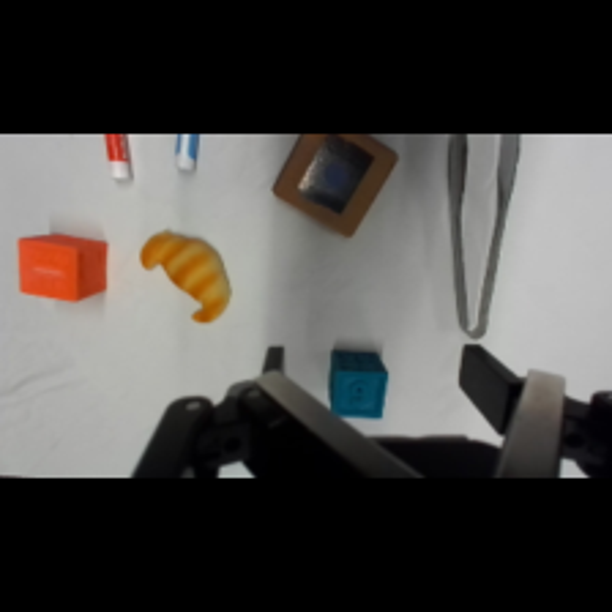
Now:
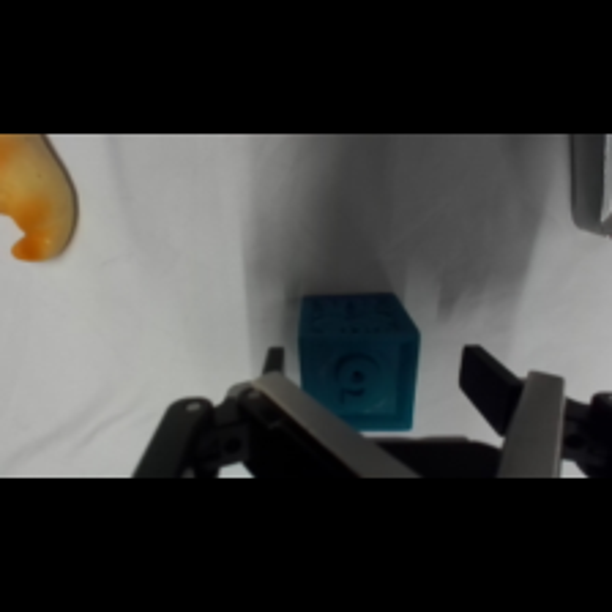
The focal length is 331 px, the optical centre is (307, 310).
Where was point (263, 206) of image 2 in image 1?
[317, 308]
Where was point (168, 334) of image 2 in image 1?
[257, 363]
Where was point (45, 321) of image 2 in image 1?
[195, 351]
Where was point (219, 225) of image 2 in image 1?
[295, 314]
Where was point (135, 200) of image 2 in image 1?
[258, 300]
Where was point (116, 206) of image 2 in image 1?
[248, 301]
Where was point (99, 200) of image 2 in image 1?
[241, 298]
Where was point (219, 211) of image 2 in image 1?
[296, 308]
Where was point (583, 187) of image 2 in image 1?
[456, 313]
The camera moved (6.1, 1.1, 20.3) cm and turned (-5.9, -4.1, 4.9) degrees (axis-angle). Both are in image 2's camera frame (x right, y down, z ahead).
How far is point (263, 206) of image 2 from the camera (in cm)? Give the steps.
In image 1: (317, 308)
Lens distortion: small
Without the rotation = (317, 308) rotated by (5.9, 4.1, -4.9) degrees = (339, 272)
Disparity in x = 339 - 263 = 76 px
Pixels from centre = 339 - 307 = 32 px
Depth = (focal length * move right - pixels from centre * move ahead) / disparity = (331 * 6.1 - 32 * 20.3) / 76 = (2019.1 - 649.6) / 76 = 1369.5 / 76 = 18.0 cm
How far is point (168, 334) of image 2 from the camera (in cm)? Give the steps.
In image 1: (257, 363)
Lens distortion: small
Without the rotation = (257, 363) rotated by (5.9, 4.1, -4.9) degrees = (285, 331)
Disparity in x = 285 - 168 = 117 px
Pixels from centre = 285 - 307 = -22 px
Depth = (focal length * move right - pixels from centre * move ahead) / disparity = (331 * 6.1 - (-22) * 20.3) / 117 = (2019.1 - (-446.6)) / 117 = 2465.7 / 117 = 21.1 cm
